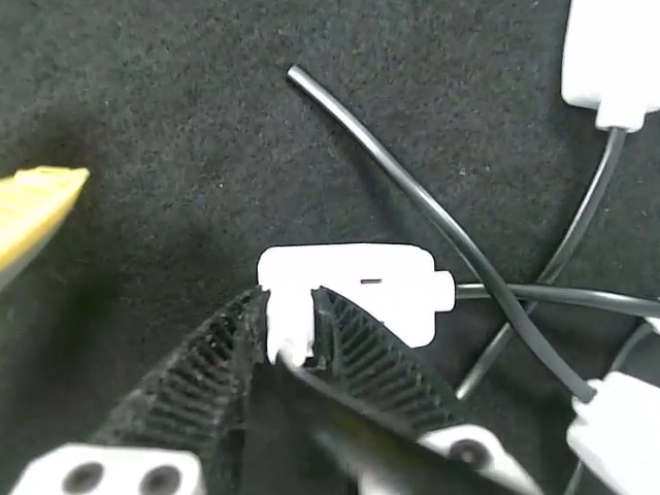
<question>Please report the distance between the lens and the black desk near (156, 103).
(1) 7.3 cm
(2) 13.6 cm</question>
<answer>(2) 13.6 cm</answer>
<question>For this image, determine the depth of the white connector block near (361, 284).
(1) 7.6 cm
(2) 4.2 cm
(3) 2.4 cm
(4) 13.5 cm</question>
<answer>(4) 13.5 cm</answer>
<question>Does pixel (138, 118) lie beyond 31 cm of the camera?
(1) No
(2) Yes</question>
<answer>(1) No</answer>
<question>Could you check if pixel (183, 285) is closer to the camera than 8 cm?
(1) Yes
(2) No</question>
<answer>(2) No</answer>
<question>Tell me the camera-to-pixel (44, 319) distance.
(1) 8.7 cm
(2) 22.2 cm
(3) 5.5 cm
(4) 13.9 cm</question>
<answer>(4) 13.9 cm</answer>
